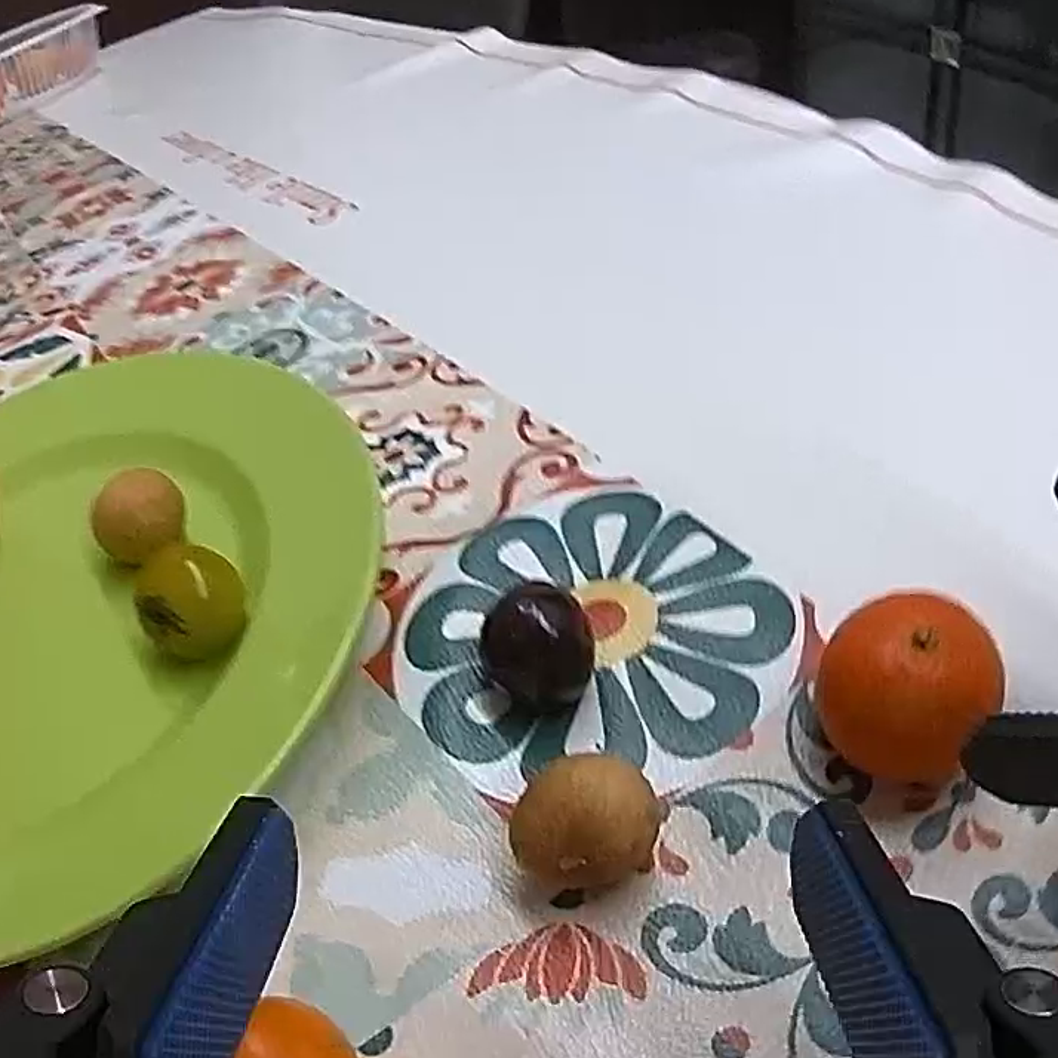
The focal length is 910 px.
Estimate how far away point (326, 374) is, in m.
0.314
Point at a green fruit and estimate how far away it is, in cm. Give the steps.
Pixel: (187, 591)
Endpoints: (189, 544), (189, 660)
Size in the image = 660 - 544 = 116 px
Actual size ~ 2.8 cm
Distance from the camera = focal length * actual size / size in the image = 910 * 2.8 / 116 = 22.0 cm
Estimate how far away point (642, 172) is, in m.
0.413
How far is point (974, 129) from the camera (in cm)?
117.8
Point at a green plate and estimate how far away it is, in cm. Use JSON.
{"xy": [73, 772], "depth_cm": 20.2}
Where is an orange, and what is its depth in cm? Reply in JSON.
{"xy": [912, 671], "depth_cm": 16.9}
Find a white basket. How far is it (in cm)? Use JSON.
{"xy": [15, 70], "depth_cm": 72.2}
